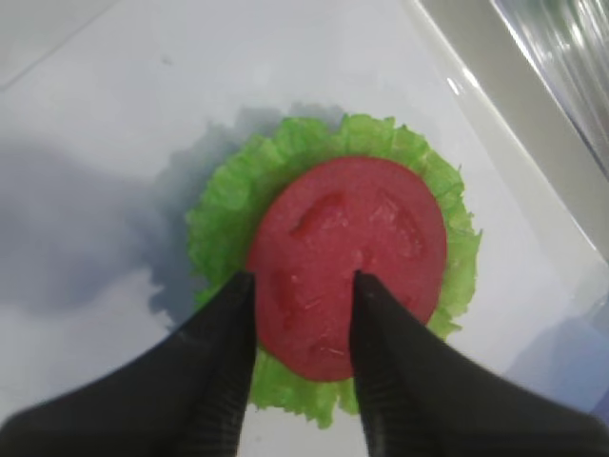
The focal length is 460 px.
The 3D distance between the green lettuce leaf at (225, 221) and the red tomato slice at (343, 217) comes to 3.9 centimetres.
